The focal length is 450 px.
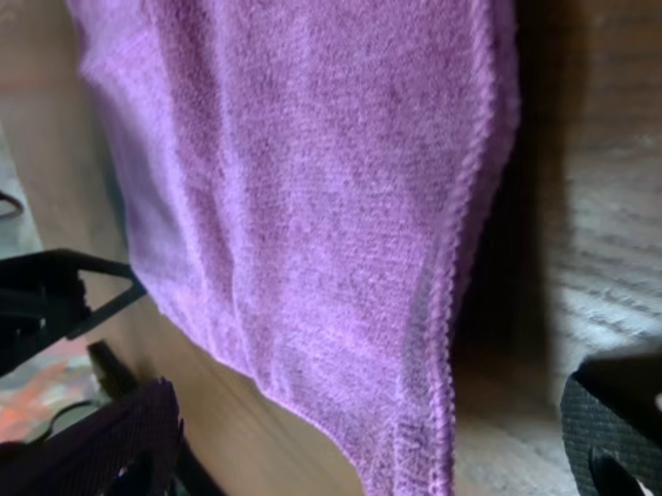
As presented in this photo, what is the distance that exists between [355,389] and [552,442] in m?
0.067

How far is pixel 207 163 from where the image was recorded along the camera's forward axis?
0.613 feet

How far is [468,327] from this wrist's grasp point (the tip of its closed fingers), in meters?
0.035

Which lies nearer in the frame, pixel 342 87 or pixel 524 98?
pixel 524 98

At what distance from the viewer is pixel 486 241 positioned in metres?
0.098

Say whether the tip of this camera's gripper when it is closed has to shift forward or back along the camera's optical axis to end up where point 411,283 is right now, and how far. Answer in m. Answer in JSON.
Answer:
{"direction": "forward", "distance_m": 0.020}

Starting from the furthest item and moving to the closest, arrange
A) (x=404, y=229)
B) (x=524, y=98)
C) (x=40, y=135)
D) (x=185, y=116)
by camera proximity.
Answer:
(x=40, y=135), (x=185, y=116), (x=404, y=229), (x=524, y=98)

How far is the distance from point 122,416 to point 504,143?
0.080 m

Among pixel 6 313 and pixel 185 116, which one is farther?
pixel 6 313

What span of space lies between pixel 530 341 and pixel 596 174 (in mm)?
40

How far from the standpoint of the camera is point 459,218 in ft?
0.266

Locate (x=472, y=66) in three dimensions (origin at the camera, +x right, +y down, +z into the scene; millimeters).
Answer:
(26, -34, 82)

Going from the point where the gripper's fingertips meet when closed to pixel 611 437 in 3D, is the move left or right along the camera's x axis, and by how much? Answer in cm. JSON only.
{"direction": "right", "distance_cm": 4.2}

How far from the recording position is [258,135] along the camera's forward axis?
5.83 inches

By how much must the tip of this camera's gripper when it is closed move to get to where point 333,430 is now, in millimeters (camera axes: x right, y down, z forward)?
(-6, 31, 66)

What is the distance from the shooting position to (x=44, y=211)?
69.8 centimetres

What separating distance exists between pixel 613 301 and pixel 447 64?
0.184 feet

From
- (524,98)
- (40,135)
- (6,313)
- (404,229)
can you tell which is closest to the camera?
(524,98)

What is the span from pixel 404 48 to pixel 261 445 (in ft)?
0.752

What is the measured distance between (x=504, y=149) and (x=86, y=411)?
56.2cm

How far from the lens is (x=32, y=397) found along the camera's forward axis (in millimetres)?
1173

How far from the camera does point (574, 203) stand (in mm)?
80

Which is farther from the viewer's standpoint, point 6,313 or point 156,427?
point 6,313

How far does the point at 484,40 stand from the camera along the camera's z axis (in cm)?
7.5

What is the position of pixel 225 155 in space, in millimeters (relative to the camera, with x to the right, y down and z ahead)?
(-40, -36, 175)

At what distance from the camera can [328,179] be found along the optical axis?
5.12 inches

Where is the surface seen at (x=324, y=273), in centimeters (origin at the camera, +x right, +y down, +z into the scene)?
(-0.2, 0.8, 14.3)
